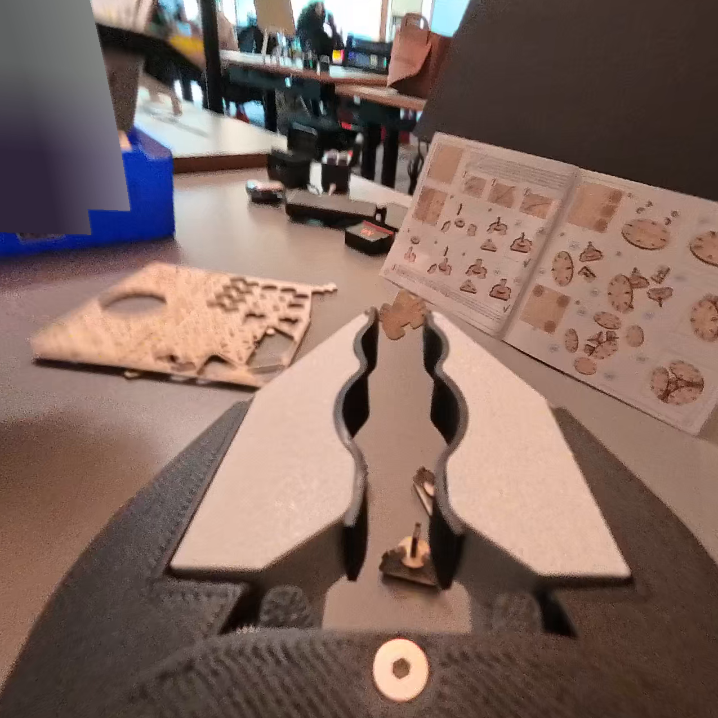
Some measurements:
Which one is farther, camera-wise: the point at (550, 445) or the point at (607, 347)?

The point at (607, 347).

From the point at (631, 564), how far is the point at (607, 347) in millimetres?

358 millimeters.

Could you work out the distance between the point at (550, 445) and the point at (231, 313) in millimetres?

395 millimeters.

